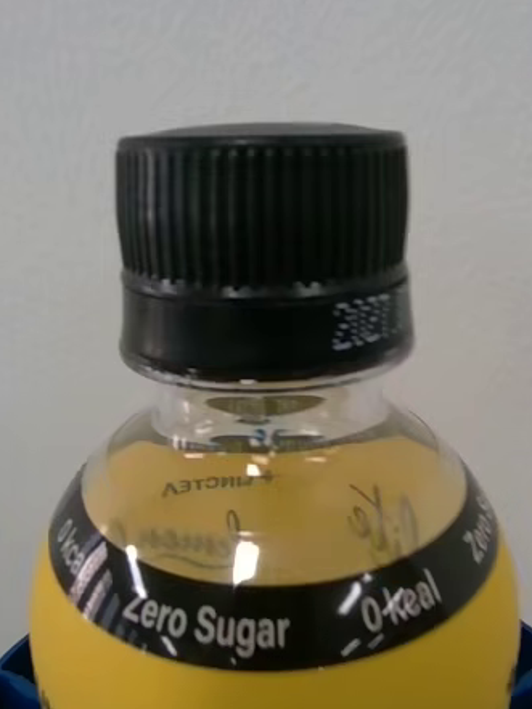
Report the depth value at the surface at (89,377). ~18.7 cm
camera to the surface at (66,383) distance pls ~19.0 cm
Work out which of the surface at (77,274) and the surface at (232,16) is closer to the camera. the surface at (232,16)
i need the depth for the surface at (7,381) ~19.6 cm
how far is the surface at (12,420) from the surface at (77,274) in real life ~5.9 cm
How distant is the surface at (4,328) from the surface at (232,16)? ~10.7 cm
If I'm looking through this camera, how far away is the surface at (4,328)? ~18.8 cm
Please give distance of the surface at (7,381) from the surface at (89,377). ~2.9 cm
